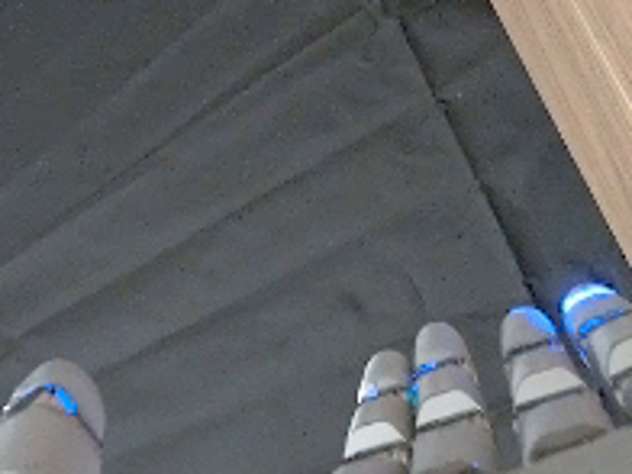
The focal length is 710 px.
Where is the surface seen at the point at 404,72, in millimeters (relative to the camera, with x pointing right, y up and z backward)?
(85, 149, -742)

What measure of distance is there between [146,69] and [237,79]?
11.4 cm

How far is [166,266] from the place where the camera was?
81.2 cm

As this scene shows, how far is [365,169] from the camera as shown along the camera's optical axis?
0.756m

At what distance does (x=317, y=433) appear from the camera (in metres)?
0.754

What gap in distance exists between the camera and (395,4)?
2.435ft

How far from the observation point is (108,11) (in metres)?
0.841

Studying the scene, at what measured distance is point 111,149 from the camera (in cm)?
83.1

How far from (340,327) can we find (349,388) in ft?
0.197

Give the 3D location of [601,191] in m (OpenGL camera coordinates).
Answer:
(0.217, 0.030, -0.578)

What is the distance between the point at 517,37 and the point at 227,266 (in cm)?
37.0

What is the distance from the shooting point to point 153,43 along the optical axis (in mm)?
821

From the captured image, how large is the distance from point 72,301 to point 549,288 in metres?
0.532

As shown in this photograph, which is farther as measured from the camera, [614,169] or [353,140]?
[353,140]

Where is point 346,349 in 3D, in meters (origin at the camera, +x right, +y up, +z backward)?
(0.030, -0.112, -0.753)

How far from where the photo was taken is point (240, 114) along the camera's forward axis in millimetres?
790

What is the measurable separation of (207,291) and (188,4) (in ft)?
0.970

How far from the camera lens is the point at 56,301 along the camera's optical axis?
0.839 m

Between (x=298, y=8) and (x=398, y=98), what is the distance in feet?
0.459
